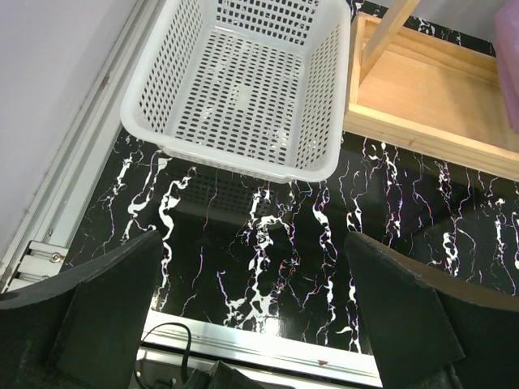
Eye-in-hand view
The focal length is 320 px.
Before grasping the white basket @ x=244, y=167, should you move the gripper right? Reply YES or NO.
NO.
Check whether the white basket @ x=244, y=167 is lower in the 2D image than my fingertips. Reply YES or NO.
NO.
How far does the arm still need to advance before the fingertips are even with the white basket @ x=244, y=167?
Roughly 0.181 metres.
